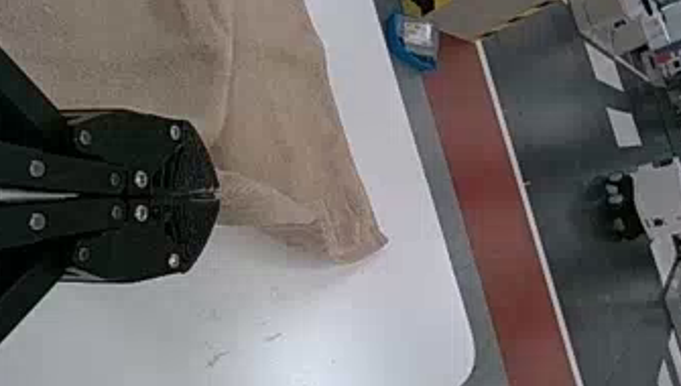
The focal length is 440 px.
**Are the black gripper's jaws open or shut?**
Shut

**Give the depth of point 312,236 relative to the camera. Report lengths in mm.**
379 millimetres.

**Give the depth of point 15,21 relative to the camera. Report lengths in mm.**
272 millimetres.

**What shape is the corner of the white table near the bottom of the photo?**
The table's corner is rounded.

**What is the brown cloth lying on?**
A white table

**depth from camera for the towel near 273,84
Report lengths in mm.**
386 millimetres.

